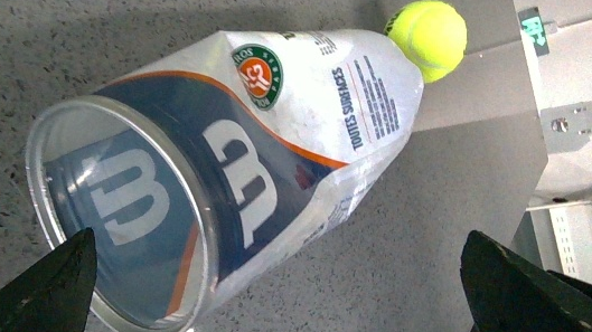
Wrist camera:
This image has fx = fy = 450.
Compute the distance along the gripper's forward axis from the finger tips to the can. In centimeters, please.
2.7 centimeters.
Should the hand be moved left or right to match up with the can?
Left.
